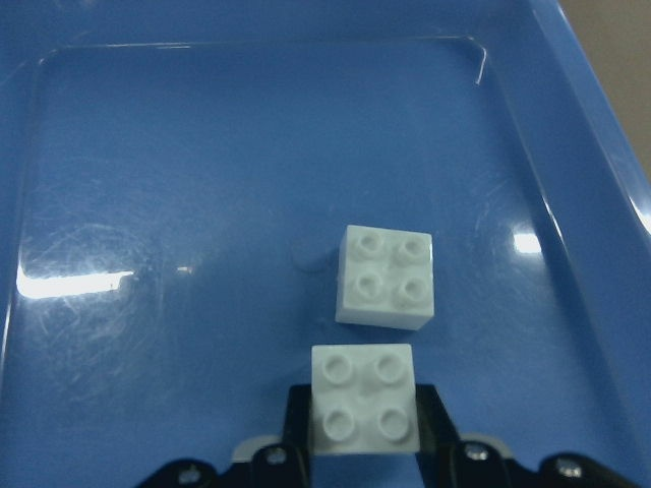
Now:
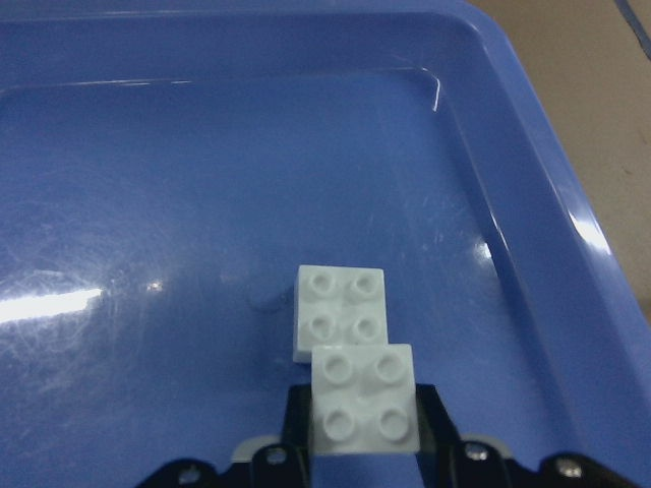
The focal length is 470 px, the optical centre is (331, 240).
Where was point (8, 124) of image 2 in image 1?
[57, 82]
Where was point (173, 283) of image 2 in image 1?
[219, 240]
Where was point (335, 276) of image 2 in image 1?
[383, 237]
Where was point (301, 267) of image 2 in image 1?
[349, 227]
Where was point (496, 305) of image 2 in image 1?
[542, 275]
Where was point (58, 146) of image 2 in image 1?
[106, 105]
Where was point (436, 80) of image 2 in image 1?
[483, 50]
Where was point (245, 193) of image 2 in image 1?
[290, 156]
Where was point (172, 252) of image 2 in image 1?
[218, 211]
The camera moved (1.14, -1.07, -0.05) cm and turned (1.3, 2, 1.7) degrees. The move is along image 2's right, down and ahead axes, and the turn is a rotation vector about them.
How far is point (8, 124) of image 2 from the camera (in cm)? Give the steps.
Same point in image 1: (57, 82)
Lens distortion: small
Corrected for the turn = (57, 82) rotated by (-1.3, -2, -1.7) degrees = (32, 99)
Disparity in y = 99 - 124 = -25 px
Pixels from centre = 99 - 240 = -141 px
Depth = (focal length * move down - pixels from centre * move ahead) / disparity = (470 * (-1.07) - (-141) * (-0.05)) / (-25) = (-502.9 - 7.05) / (-25) = -509.95 / (-25) = 20.4 cm
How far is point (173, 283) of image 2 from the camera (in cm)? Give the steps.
Same point in image 1: (219, 240)
Lens distortion: small
Corrected for the turn = (219, 240) rotated by (-1.3, -2, -1.7) degrees = (202, 254)
Disparity in x = 202 - 173 = 29 px
Pixels from centre = 202 - 331 = -129 px
Depth = (focal length * move right - pixels from centre * move ahead) / disparity = (470 * 1.14 - (-129) * (-0.05)) / 29 = (535.8 - 6.45) / 29 = 529.35 / 29 = 18.3 cm
